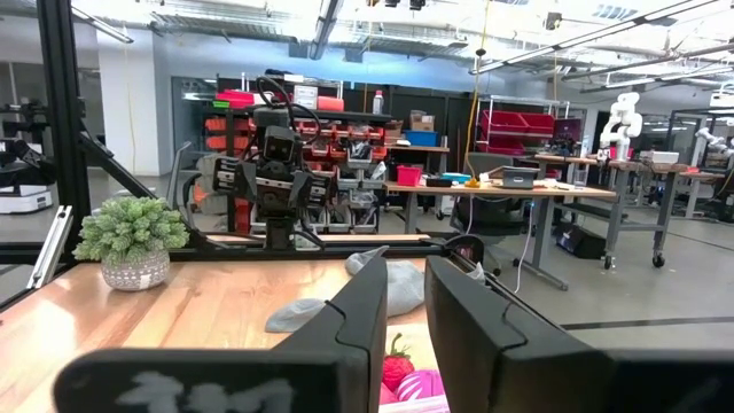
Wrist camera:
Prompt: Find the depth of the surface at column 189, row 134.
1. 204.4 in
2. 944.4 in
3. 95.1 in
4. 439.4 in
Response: 1

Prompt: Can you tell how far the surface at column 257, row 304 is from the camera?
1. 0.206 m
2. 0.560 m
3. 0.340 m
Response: 2

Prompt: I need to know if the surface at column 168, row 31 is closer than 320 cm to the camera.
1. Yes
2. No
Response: 2

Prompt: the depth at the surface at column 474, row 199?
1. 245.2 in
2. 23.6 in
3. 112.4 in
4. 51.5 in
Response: 3

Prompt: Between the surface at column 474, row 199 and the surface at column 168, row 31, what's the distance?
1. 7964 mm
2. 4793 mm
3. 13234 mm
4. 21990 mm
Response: 2

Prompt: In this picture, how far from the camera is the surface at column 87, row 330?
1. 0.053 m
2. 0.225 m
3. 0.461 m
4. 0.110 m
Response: 3

